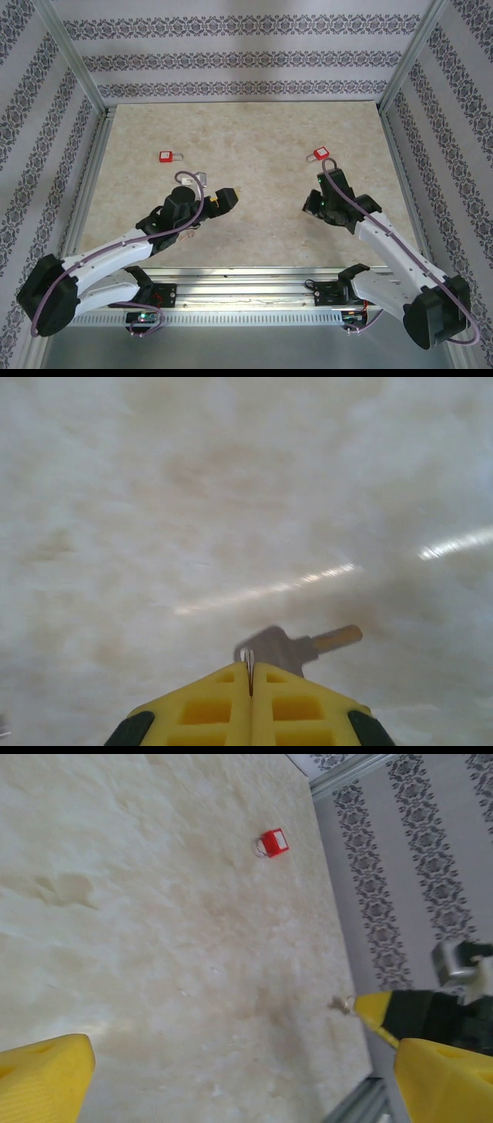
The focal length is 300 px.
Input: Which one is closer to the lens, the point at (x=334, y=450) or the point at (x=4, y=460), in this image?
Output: The point at (x=334, y=450) is closer to the camera.
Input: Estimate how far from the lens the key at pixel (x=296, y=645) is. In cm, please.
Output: That's 20.4 cm.
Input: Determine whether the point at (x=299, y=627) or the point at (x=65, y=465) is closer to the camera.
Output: The point at (x=299, y=627) is closer.
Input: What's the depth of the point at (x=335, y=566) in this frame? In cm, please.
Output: 19.4 cm or so.
